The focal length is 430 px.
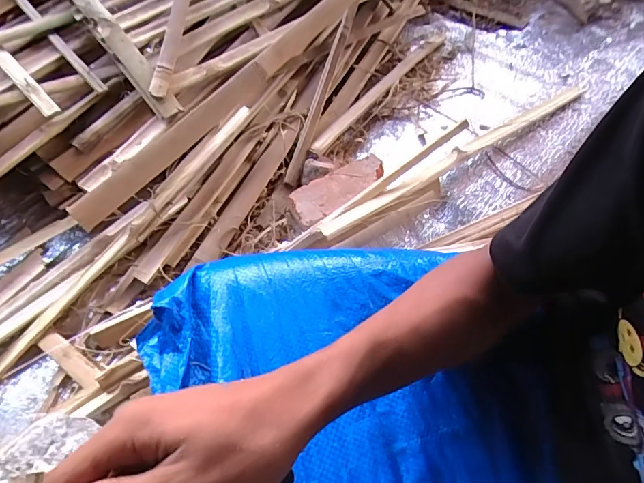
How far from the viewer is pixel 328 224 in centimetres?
59.4

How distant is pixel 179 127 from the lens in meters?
0.591

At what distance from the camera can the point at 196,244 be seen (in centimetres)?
63.8

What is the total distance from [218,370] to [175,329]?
6.2 cm

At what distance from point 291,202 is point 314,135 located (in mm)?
140

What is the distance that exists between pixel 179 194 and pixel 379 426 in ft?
1.409

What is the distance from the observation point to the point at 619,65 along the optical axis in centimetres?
75.6

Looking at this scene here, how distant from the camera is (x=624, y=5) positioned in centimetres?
81.4

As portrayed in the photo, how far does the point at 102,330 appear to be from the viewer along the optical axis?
0.574 metres

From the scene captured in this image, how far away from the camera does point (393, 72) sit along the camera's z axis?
76.9 centimetres

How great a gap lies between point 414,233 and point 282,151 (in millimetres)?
247

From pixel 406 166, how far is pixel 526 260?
0.324 meters

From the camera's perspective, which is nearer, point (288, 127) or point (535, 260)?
point (535, 260)

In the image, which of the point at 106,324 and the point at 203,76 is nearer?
the point at 106,324

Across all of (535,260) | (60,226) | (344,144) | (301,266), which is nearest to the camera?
(535,260)

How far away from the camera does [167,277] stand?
0.605 metres

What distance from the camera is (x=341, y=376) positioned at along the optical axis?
0.785ft

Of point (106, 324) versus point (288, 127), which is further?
point (288, 127)

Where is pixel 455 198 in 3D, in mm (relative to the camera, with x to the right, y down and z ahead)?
(203, -66, 652)

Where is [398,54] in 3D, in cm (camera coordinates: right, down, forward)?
(14.5, -35.3, 80.7)

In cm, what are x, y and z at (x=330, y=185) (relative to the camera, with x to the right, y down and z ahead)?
(1.3, -8.4, 63.9)

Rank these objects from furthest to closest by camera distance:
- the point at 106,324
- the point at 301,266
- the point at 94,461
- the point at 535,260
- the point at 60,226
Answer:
the point at 60,226 > the point at 106,324 > the point at 301,266 > the point at 535,260 > the point at 94,461

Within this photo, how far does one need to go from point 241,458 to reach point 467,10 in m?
0.951
